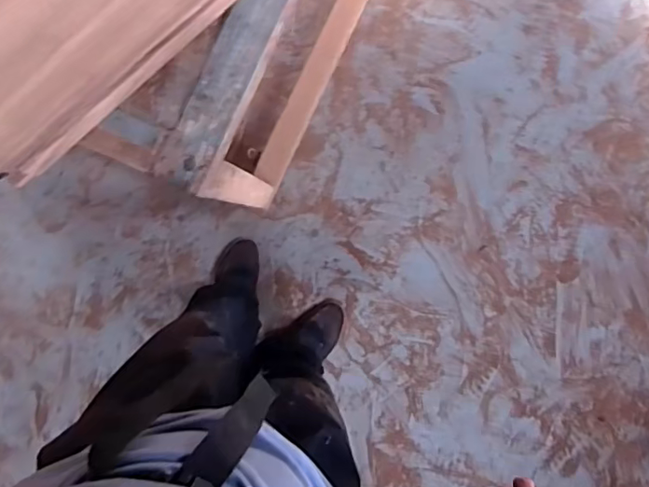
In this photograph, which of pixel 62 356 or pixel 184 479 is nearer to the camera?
pixel 184 479

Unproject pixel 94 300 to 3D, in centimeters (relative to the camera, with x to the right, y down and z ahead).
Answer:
(-53.8, 13.2, 131.8)

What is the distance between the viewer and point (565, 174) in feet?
4.137

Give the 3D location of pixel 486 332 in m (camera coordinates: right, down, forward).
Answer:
(0.416, 0.222, 1.297)

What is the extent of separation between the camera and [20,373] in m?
1.329

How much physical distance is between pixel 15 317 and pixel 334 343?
75.1 cm

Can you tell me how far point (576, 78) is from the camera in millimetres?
1254

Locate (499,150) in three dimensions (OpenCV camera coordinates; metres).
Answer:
(0.449, -0.238, 1.275)

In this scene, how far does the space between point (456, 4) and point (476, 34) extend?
0.297 ft

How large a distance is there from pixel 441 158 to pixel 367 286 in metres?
0.372

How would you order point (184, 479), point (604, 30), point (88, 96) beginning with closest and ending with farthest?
point (184, 479) → point (88, 96) → point (604, 30)

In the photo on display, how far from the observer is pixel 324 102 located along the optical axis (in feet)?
4.166

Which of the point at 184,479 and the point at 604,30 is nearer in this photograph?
the point at 184,479

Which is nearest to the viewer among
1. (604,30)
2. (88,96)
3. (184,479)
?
(184,479)

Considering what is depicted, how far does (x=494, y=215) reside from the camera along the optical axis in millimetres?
1283

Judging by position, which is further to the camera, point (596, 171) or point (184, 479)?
point (596, 171)

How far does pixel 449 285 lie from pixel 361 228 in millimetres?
266

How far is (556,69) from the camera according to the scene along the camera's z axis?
1.258 meters

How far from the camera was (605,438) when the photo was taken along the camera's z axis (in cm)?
129.1

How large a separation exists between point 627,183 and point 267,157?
92.7 cm

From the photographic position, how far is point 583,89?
125.2 cm

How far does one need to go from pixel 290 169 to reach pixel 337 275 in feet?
0.938

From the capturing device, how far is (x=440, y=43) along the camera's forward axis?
126.9 centimetres
